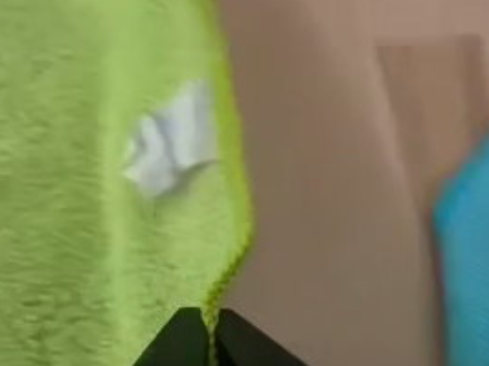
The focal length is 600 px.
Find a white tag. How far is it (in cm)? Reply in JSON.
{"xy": [170, 140], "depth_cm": 14.4}
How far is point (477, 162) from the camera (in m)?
0.152
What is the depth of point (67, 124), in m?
0.146
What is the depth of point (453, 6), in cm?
16.7
